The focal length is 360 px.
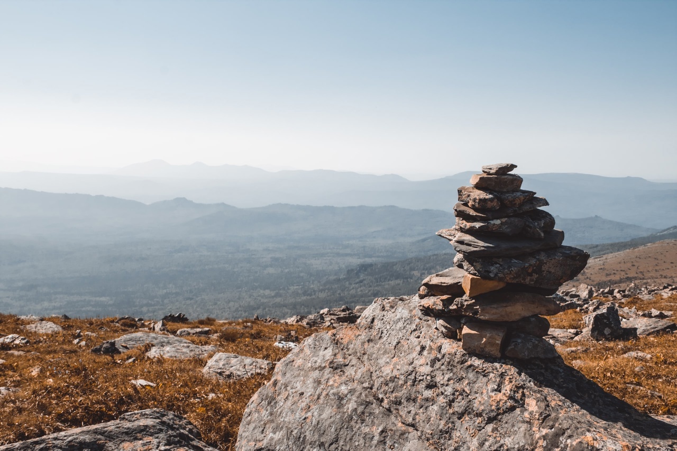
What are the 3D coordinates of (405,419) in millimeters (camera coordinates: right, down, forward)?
(1708, 4918, 9156)

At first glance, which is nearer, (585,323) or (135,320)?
(585,323)

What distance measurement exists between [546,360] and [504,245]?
3.03 meters

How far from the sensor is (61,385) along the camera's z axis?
12320mm

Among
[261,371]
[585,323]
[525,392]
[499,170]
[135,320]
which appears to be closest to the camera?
[525,392]

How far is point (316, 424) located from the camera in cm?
988

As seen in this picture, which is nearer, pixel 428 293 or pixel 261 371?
pixel 428 293

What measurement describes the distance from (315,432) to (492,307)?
18.9 ft

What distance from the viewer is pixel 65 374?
568 inches

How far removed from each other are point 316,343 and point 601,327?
19.4m

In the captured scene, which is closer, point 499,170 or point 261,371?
point 499,170

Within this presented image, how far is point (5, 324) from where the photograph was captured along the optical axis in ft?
82.3

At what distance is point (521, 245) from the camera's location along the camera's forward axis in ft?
30.2

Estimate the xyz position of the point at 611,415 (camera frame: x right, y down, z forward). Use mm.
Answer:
(5882, 4096, 7797)

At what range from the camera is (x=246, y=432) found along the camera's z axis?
1080 cm

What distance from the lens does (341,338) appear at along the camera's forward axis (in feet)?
40.0

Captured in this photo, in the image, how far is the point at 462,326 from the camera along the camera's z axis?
977 cm

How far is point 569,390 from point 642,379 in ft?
27.5

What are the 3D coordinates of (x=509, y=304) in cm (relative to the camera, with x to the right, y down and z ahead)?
(438, 202, 925)

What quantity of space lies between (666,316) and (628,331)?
7643mm

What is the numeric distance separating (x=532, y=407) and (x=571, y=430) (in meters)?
0.78

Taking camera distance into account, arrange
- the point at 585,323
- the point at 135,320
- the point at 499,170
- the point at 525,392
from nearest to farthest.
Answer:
the point at 525,392
the point at 499,170
the point at 585,323
the point at 135,320

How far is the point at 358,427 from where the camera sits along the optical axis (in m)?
9.43
